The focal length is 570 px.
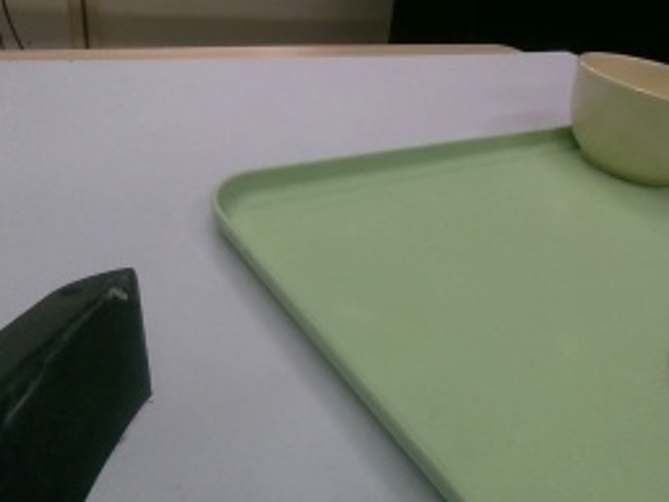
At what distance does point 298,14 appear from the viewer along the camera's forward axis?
1.737m

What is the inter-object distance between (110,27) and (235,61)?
1.191m

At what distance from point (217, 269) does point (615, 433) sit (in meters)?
0.167

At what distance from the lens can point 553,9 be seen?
107.4cm

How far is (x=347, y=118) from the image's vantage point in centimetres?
40.6

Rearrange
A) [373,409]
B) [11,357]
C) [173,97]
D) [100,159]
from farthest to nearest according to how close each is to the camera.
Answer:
[173,97]
[100,159]
[373,409]
[11,357]

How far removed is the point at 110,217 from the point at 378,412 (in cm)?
15.7

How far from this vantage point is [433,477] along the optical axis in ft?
0.543

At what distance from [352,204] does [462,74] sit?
315 mm

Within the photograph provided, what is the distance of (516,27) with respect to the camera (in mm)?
1162

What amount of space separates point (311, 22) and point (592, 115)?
5.103ft

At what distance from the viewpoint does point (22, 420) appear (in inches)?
2.37

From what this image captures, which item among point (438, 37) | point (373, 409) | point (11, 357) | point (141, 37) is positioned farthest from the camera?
point (141, 37)

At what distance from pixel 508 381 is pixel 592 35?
986mm

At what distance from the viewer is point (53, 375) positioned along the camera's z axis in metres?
0.066

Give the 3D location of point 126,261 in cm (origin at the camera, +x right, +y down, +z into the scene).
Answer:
(-8.7, 0.4, 23.8)

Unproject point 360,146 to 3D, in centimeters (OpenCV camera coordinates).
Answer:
(1.7, -6.8, 37.1)

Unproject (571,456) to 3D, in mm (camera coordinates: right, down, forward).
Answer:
(80, 69, 186)

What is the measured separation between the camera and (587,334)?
0.240 m

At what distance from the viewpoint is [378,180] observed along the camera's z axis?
32.9 centimetres

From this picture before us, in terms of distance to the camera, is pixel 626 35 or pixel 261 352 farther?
pixel 626 35

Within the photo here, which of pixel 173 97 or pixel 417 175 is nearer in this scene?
pixel 417 175

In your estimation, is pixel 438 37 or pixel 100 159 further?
pixel 438 37
